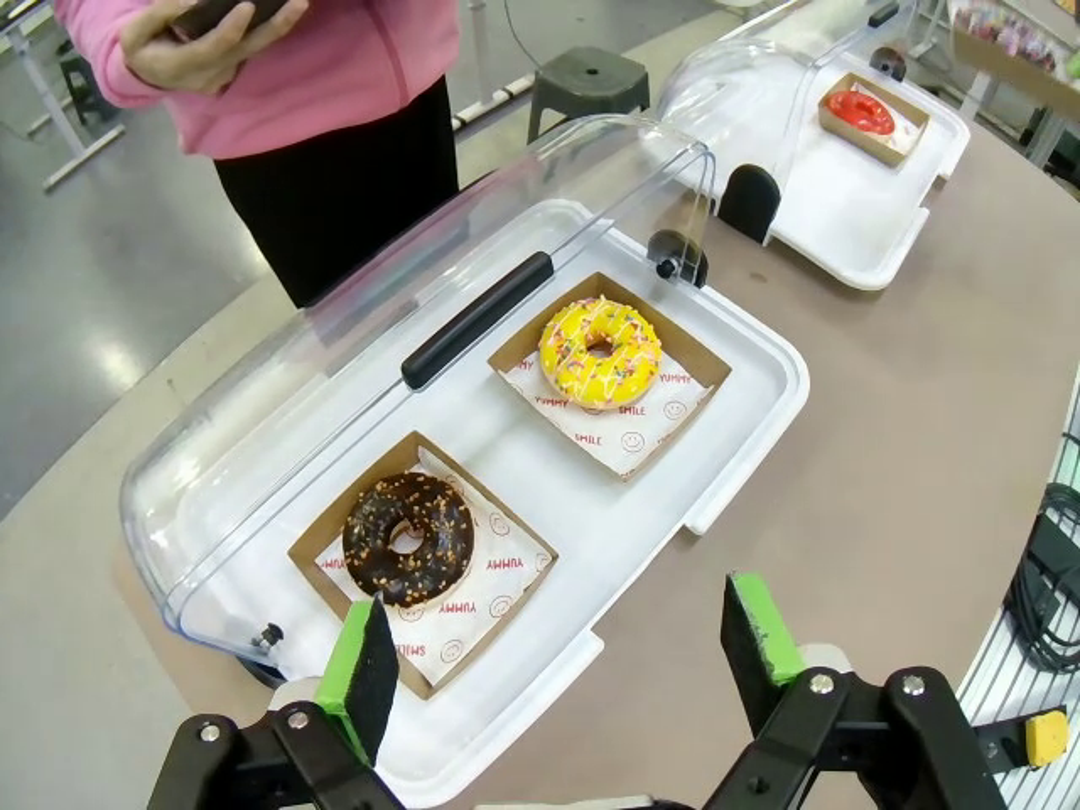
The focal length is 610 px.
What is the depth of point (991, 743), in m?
0.441
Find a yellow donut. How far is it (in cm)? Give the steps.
Location: (601, 383)
Edges: (559, 312), (640, 393)
Size in the image = sqrt((640 - 559)^2 + (393 - 312)^2) = 115 px
Physical size: about 9.0 cm
Depth = focal length * physical size / size in the image = 610 * 9.0 / 115 = 47.7 cm
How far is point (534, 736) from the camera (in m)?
0.369
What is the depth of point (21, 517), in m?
1.359
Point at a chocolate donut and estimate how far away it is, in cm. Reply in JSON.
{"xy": [414, 498], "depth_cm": 40.9}
